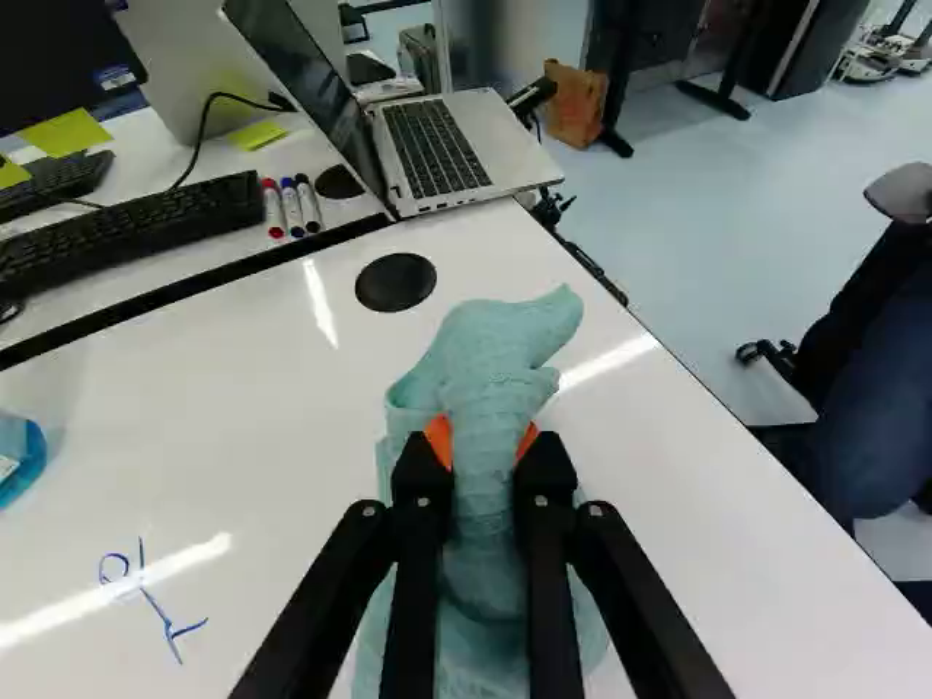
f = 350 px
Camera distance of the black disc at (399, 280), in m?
~0.381 meters.

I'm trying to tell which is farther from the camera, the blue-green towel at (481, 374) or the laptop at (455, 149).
The laptop.

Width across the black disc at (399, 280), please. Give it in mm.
~87 millimeters.

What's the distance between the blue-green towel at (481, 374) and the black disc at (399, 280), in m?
~0.270 meters.

